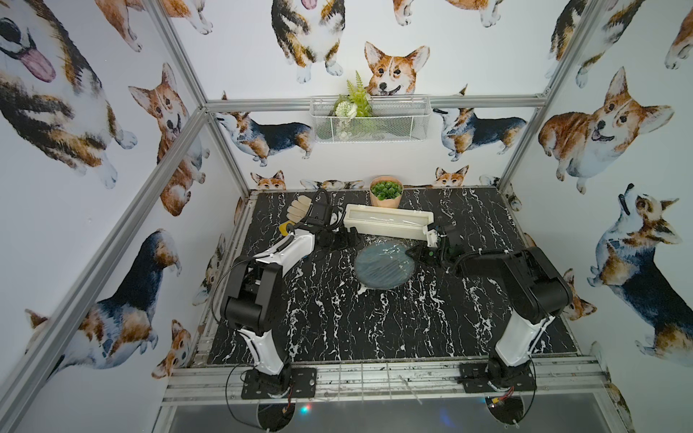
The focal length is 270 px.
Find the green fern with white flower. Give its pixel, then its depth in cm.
(356, 103), 83.5 cm
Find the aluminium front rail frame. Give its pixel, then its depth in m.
(571, 381), 0.760 m
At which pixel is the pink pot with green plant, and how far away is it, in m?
(386, 191), 1.034 m
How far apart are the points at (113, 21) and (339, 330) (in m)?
0.97
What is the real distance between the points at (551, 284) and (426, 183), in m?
0.81
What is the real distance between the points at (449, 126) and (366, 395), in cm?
95.1
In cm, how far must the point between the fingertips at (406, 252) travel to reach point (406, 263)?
4.4
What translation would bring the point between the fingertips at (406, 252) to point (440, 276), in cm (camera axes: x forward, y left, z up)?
-2.5, -11.7, -8.0
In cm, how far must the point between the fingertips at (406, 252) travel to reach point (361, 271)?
17.9
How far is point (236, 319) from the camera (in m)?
0.49
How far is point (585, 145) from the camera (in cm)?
82.5
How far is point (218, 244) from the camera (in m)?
1.05
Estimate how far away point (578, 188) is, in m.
0.85
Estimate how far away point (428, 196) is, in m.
1.23
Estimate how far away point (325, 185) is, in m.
1.26
